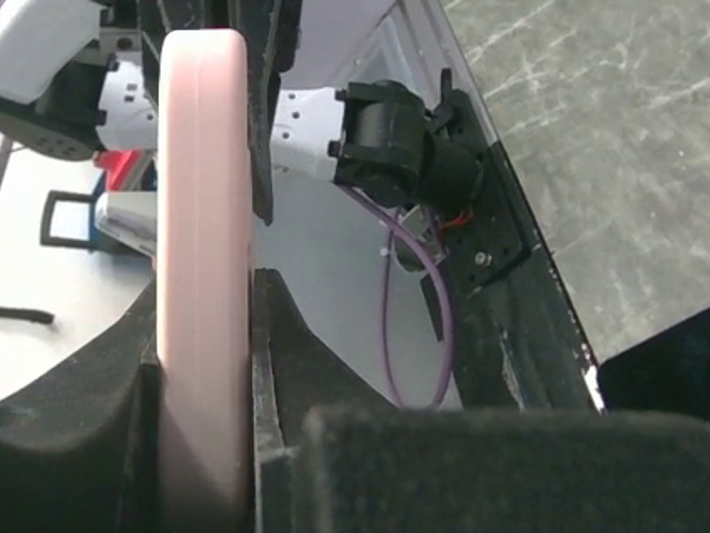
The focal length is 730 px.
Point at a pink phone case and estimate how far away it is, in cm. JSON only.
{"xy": [206, 197], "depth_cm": 9.7}
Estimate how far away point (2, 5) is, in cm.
48.4
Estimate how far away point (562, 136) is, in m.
0.575
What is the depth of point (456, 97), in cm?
69.0
